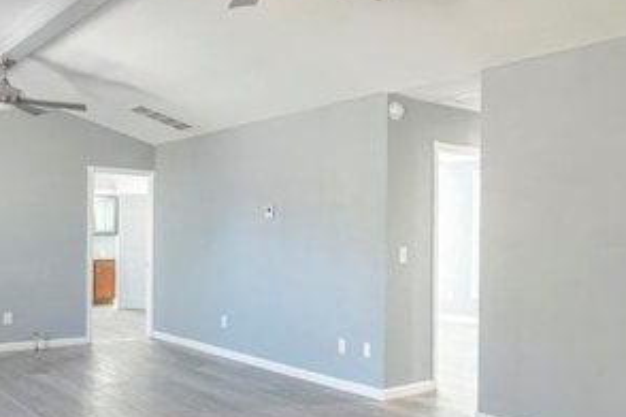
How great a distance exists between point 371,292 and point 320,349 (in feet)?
2.97

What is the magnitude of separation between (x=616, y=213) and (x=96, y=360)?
564cm

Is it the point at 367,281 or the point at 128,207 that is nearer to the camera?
the point at 367,281

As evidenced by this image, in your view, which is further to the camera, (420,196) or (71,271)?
(71,271)

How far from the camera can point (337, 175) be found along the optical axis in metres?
6.01

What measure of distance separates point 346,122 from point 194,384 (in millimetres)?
2718

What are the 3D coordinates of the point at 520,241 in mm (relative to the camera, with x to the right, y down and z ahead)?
(1422, 228, 4473)

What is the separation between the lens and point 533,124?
14.5 ft

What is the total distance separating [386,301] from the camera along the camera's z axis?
550cm

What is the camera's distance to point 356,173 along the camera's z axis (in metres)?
5.80

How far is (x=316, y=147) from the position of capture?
6.27 metres

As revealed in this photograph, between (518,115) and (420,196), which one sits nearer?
(518,115)

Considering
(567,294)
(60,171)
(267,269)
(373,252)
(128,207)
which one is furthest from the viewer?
(128,207)

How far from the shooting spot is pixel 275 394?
5688mm

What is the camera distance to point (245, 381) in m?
6.19

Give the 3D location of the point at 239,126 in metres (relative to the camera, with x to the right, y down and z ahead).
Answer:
(-0.76, -0.86, 7.35)

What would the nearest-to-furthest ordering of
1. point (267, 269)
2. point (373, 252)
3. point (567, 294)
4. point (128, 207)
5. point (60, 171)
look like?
point (567, 294)
point (373, 252)
point (267, 269)
point (60, 171)
point (128, 207)

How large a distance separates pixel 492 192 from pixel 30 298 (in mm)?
5902

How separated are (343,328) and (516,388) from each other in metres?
1.83

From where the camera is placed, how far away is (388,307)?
5.52 m

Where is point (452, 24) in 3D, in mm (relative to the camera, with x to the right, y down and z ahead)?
(883, -1143, 4225)

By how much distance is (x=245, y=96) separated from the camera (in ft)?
21.2

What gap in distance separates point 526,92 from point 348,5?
1.32 m
